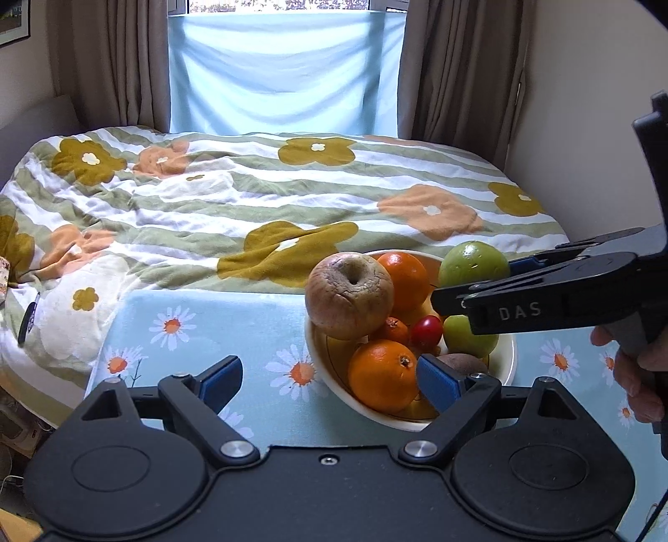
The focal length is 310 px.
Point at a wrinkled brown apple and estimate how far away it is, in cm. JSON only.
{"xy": [349, 292], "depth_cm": 22.6}
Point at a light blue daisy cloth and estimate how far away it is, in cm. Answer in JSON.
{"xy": [163, 332], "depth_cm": 28.6}
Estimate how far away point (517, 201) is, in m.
0.867
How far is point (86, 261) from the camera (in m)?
0.601
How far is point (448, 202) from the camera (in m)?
0.814
